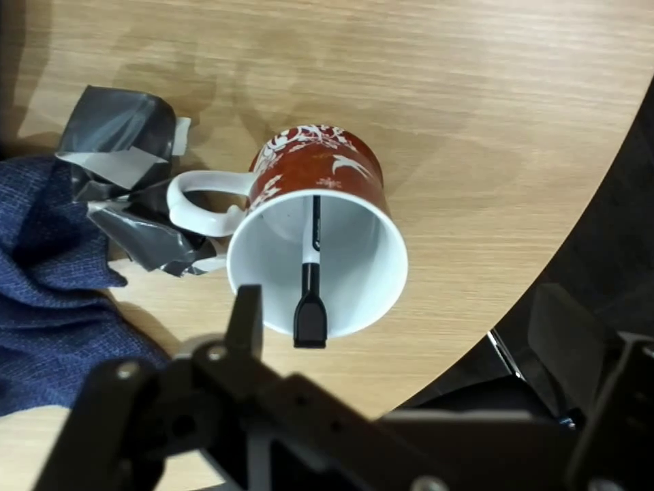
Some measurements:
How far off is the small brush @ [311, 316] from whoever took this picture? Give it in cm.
27.3 centimetres.

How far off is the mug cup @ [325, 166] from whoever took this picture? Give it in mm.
251 millimetres.

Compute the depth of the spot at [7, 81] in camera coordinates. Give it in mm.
282 millimetres.

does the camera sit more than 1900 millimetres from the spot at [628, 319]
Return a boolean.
False

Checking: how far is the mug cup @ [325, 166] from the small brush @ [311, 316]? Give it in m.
0.082 metres.

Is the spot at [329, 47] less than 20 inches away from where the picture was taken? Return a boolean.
True

